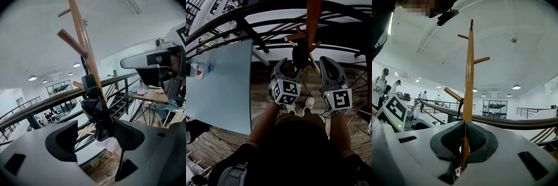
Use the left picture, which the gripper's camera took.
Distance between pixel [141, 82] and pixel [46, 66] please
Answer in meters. 5.734 meters
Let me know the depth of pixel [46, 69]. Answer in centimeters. 381.9 centimeters
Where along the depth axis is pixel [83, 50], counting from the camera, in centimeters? 12.3 centimeters
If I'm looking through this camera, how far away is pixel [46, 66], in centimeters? 339.3 centimeters
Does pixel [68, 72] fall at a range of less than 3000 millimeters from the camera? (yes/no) no
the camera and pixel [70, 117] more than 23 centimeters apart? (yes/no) yes
